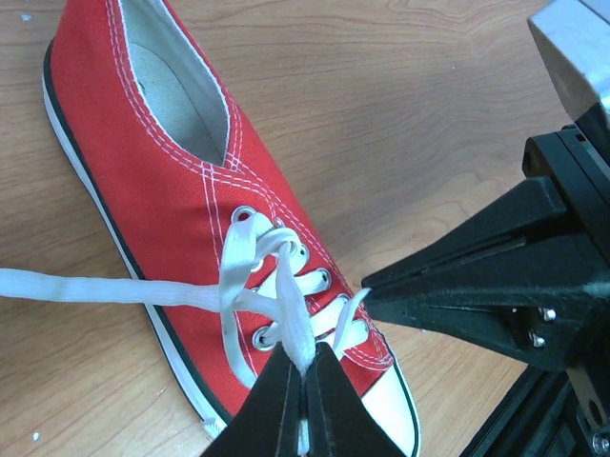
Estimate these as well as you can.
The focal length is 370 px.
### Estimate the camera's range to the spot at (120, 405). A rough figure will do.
16 cm

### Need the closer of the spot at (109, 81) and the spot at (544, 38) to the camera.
the spot at (544, 38)

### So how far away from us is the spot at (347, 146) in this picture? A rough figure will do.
25 cm

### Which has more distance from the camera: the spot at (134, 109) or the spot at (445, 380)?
the spot at (445, 380)

